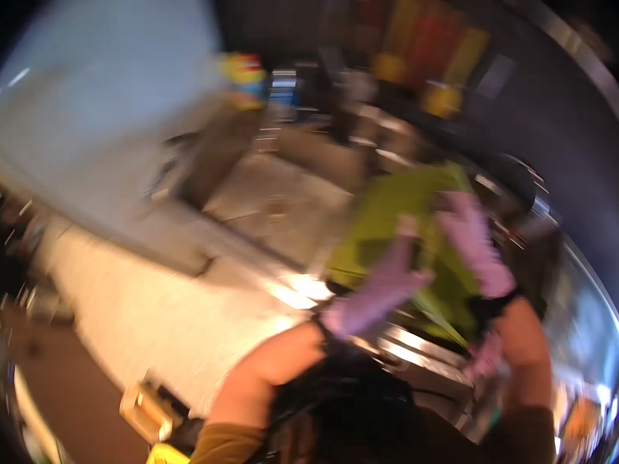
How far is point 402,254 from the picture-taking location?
37.4 centimetres

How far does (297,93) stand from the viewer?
2.133 feet

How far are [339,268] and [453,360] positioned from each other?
1.354ft

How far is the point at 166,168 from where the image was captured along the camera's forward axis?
27.32 inches

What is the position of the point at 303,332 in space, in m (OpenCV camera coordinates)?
(-0.009, 0.138, 0.309)

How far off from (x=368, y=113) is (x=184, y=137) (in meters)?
0.626

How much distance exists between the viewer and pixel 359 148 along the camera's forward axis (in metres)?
0.721

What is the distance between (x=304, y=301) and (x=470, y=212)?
41.5 cm

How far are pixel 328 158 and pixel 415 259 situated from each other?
523 millimetres

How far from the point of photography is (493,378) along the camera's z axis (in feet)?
1.448

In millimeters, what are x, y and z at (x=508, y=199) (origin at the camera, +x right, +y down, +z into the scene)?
(632, -112, 560)

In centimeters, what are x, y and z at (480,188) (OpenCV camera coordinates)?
(57.4, -15.1, 64.4)

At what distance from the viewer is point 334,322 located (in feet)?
1.056

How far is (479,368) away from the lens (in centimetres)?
45.8

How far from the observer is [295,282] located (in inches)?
22.04

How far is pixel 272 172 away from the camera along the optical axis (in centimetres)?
92.7
